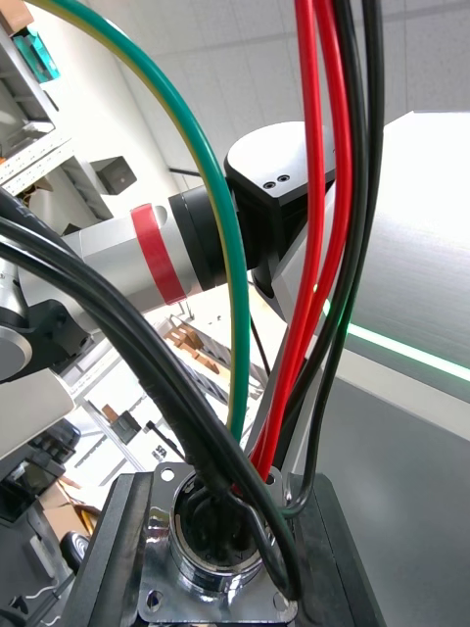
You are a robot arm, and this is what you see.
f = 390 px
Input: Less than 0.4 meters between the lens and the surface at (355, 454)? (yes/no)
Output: yes
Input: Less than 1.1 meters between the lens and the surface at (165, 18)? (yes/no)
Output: no
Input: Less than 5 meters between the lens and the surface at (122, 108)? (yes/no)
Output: yes
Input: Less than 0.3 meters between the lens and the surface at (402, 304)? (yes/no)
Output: yes
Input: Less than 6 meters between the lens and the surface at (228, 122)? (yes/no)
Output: yes
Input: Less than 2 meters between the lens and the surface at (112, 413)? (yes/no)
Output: no
